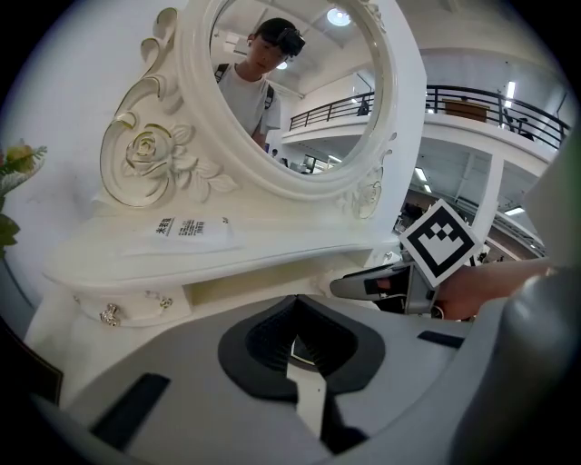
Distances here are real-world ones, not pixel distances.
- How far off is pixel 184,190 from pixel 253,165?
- approx 10.9 cm
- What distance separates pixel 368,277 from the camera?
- Looks like 16.3 cm.
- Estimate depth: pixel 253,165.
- 19.2 cm or so.
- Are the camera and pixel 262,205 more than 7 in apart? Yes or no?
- yes
